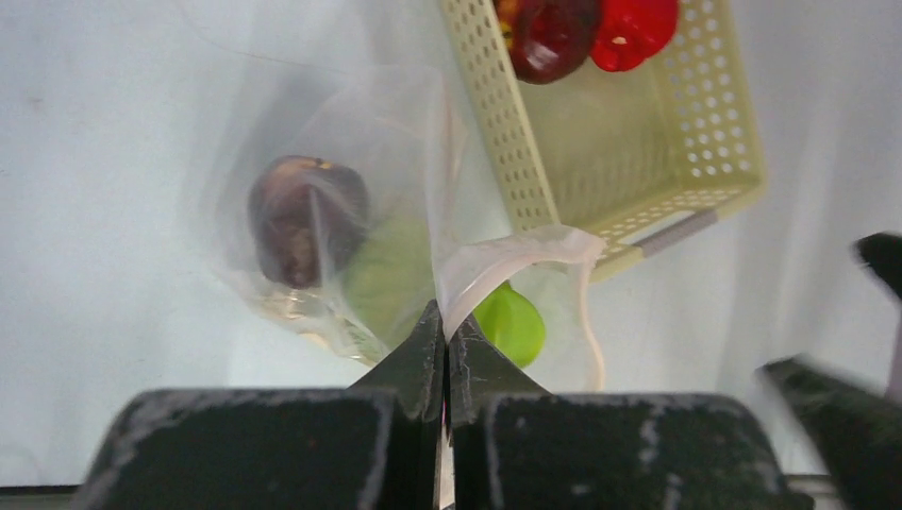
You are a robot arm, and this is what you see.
Suppose the image were accidentally flipped top-to-bottom. On which side of centre would the basket at column 624, row 149 then be, left or right? -> right
Suppose a caption reads 'the small dark red wrinkled fruit at column 308, row 207 appears on the right side of the red pepper at column 637, row 29'. Is the caption correct? -> no
